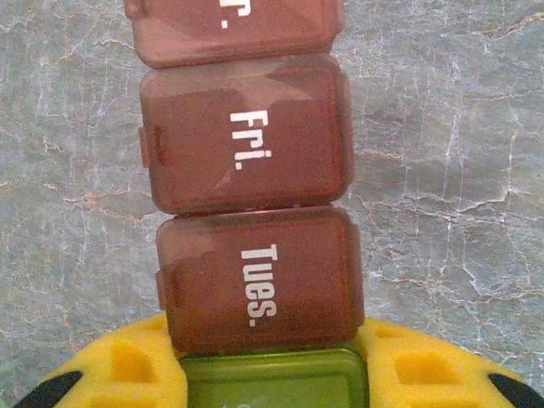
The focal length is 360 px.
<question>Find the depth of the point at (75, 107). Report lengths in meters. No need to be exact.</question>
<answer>From the lens, the point at (75, 107) is about 0.24 meters away.</answer>
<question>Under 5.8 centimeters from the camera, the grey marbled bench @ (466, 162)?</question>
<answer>no</answer>
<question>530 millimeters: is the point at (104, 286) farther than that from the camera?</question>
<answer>no</answer>
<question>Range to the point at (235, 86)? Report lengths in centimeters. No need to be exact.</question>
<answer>Seen from the camera, the point at (235, 86) lies at a depth of 7 centimeters.</answer>
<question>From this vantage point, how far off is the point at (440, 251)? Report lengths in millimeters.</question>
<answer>The point at (440, 251) appears at a camera distance of 145 millimeters.</answer>
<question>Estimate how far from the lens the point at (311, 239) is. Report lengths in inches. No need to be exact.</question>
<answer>Seen from the camera, the point at (311, 239) lies at a depth of 3 inches.</answer>
